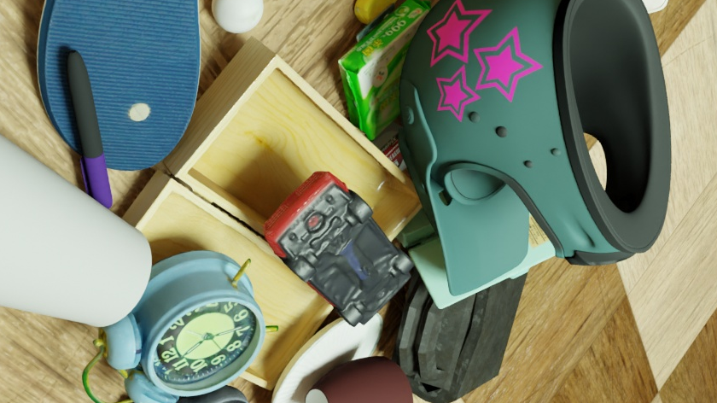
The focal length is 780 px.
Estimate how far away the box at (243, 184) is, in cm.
68.9
